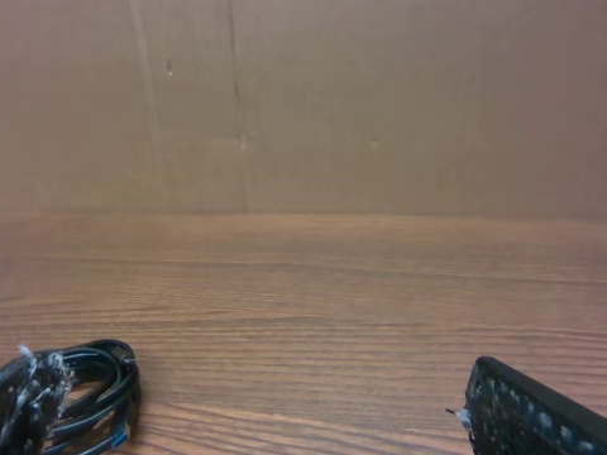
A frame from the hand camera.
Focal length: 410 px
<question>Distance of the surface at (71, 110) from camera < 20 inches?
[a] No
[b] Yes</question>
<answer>a</answer>
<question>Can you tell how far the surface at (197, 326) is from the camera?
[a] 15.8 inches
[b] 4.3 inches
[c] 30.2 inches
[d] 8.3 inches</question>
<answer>a</answer>
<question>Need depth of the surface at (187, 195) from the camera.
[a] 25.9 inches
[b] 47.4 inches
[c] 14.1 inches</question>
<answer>a</answer>
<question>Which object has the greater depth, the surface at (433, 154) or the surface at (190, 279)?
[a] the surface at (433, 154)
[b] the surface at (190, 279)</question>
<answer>a</answer>
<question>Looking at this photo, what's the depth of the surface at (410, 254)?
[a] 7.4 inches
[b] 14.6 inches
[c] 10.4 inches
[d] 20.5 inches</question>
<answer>d</answer>
